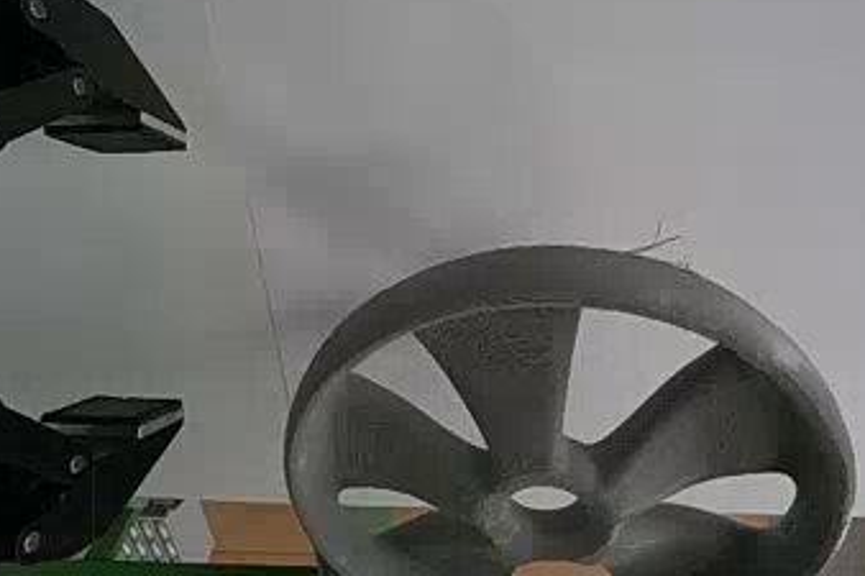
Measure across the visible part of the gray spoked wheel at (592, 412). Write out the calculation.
Real size ≈ 24.8 cm
Edges: (293, 412), (838, 412)
Apparent size = 838 - 293 = 545 px
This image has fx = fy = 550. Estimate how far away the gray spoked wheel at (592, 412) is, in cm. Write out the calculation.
Distance from the camera = focal length × real size / apparent size = 550 × 24.8 / 545 = 25.0 cm
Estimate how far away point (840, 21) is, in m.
0.36
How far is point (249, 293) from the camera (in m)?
0.50
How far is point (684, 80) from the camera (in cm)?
38.3
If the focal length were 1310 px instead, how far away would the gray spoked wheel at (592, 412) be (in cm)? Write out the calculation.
Distance from the camera = focal length × real size / apparent size = 1310 × 24.8 / 545 = 59.6 cm
